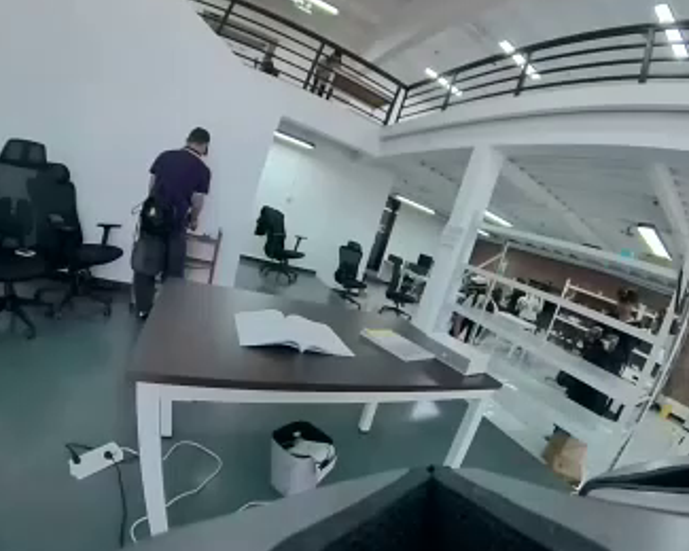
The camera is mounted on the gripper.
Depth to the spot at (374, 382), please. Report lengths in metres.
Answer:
Somewhere near 0.90 m.
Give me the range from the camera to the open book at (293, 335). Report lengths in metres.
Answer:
It's about 1.04 m away.
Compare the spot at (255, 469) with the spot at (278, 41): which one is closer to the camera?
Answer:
Going with the spot at (255, 469).
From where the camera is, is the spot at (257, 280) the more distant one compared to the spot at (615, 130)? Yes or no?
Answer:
Yes.
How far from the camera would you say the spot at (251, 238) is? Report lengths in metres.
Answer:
Maybe 6.13 m.
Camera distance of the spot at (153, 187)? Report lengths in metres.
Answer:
Looks like 2.47 m.
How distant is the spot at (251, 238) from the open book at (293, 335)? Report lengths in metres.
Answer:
The distance is about 5.41 m.
